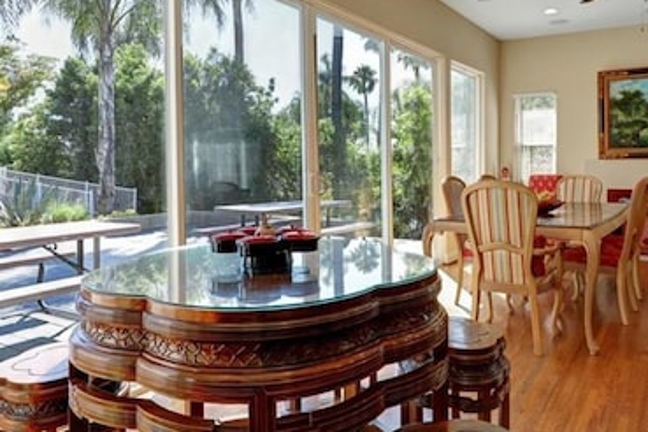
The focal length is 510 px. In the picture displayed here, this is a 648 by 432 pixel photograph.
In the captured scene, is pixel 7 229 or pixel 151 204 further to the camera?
pixel 151 204

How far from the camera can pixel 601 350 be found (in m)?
3.20

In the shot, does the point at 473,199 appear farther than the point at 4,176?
Yes

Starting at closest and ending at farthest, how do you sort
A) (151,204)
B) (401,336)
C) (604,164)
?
1. (401,336)
2. (151,204)
3. (604,164)

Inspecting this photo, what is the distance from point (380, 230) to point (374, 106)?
1.22 meters

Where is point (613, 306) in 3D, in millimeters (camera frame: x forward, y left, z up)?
(4103, -2369, -728)

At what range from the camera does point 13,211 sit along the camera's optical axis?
7.63 ft

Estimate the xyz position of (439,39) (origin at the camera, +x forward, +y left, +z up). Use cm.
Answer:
(561, -133, 202)

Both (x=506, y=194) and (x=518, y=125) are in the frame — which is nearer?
(x=506, y=194)

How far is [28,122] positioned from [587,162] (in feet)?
21.8

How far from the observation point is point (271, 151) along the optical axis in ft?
11.6

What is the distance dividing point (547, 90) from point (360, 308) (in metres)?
6.92

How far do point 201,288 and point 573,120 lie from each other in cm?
689

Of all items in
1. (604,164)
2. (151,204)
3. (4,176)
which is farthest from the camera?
(604,164)

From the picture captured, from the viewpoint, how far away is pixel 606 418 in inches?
93.4

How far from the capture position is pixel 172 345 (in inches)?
46.5

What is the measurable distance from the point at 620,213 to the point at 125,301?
3.77 m

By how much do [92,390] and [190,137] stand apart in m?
1.83

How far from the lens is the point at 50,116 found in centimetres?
239

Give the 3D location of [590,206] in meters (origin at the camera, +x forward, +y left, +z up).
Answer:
(4.25, -2.30, 0.09)

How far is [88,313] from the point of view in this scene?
1.33 metres

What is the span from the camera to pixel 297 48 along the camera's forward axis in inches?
146

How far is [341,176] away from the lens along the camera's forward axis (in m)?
4.32
